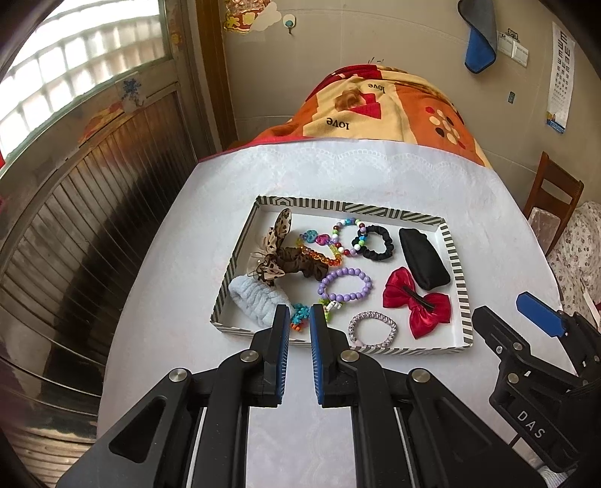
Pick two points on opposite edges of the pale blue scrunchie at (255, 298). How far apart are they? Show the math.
Actual size ≈ 5.4 cm
Edge pixels: (242, 313), (276, 286)
Apparent size = √((276 − 242)² + (313 − 286)²) = 43 px
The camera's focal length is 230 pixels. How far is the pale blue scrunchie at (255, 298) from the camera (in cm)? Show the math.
Distance = focal length × actual size / apparent size = 230 × 5.4 / 43 = 28.9 cm
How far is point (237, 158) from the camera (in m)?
0.451
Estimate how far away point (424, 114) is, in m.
0.480
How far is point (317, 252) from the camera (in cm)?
34.7
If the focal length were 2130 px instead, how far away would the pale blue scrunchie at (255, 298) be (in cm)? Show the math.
Distance = focal length × actual size / apparent size = 2130 × 5.4 / 43 = 267.5 cm
